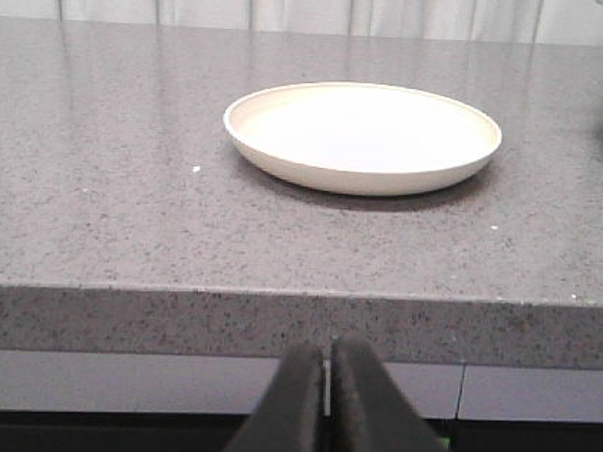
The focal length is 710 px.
Estimate how far from the lens the spot at pixel [234, 35] is. Measure in centimeters.
89 cm
What's the as-the-crow-flies distance from the spot at pixel [385, 248] to the spot at pixel [585, 399] (centimeters)?
14 cm
Under 30 cm from the camera, the spot at pixel [142, 349]? Reply YES or NO.
NO
does the spot at pixel [303, 263] sit further than 67 cm away from the lens
Reply YES or NO.
NO
How far would I have to move to get from the spot at pixel [142, 349] to the spot at pixel [234, 35] in a straight line (centimeters)?
60 cm
I'd like the distance from the camera to the spot at pixel [385, 248]. Measure in centimeters.
39 cm
What's the depth of the spot at pixel [523, 415] in this frame (centimeters)?
40 cm
